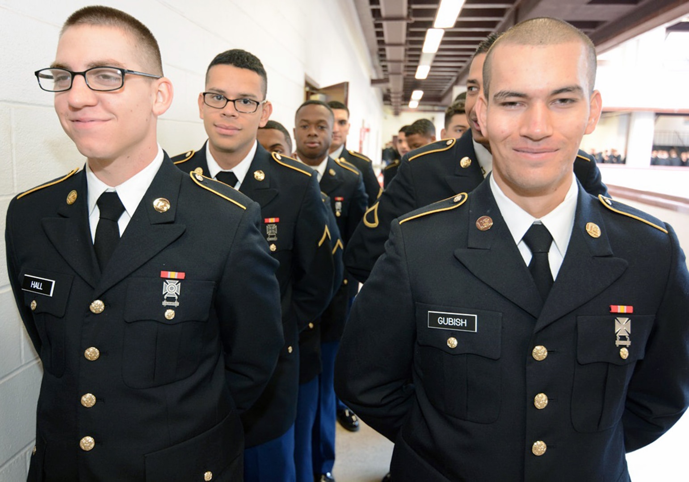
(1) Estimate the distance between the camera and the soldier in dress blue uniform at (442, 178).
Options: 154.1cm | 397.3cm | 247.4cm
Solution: 154.1cm
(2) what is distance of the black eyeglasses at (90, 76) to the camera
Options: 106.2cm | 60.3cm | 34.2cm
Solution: 106.2cm
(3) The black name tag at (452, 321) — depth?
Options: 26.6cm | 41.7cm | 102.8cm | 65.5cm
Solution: 102.8cm
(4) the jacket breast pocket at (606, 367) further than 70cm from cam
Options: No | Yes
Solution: Yes
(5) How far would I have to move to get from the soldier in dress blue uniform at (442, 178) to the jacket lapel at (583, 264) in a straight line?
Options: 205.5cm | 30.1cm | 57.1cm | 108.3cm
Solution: 57.1cm
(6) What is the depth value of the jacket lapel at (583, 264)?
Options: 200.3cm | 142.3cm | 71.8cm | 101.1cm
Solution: 101.1cm
